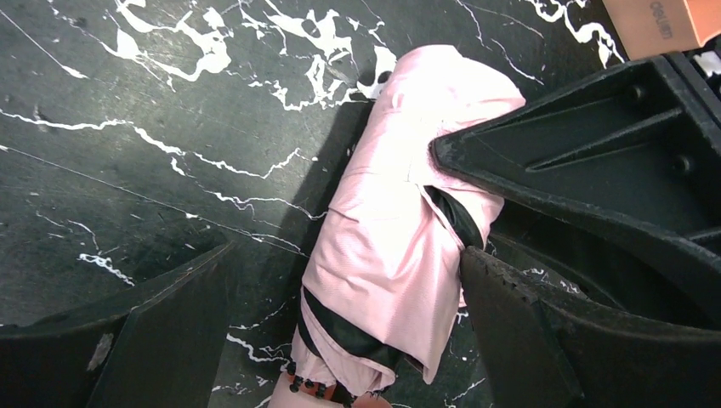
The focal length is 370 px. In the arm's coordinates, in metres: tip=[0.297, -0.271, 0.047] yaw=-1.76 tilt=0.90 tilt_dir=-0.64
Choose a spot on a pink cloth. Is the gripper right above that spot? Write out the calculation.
Pink cloth: at (382, 271)
Spot straight below the gripper: (348, 251)
Offset right in the picture ≈ 0.003 m
Offset up in the picture ≈ -0.004 m
Picture right, in the arm's axes = (cos(yaw), sin(yaw)) = (cos(-1.76), sin(-1.76)) = (-0.188, -0.982)
Picture up, in the arm's axes = (-sin(yaw), cos(yaw)) = (0.982, -0.188)
Move = offset right · picture right + offset up · picture up = 0.003 · (-0.188, -0.982) + (-0.004) · (0.982, -0.188) = (-0.004, -0.002) m
Target = tip + move = (0.297, -0.271) + (-0.004, -0.002) = (0.293, -0.273) m
Length of the move = √((-0.004)² + (-0.002)²) = 0.004 m
Lined up (within 0.02 m)? 0.004 < 0.02, so yes
